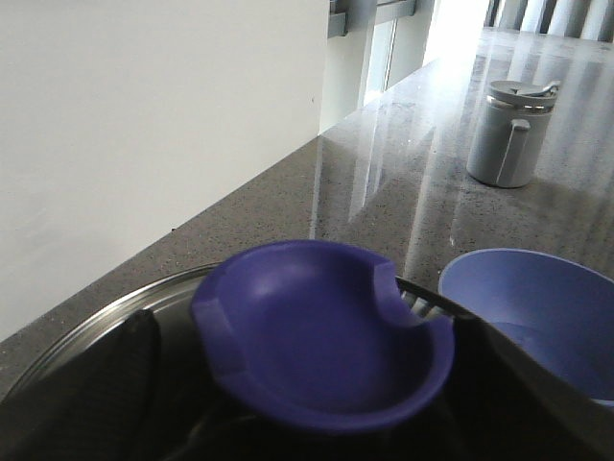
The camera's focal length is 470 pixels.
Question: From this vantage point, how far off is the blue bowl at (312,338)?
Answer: The depth is 11 cm.

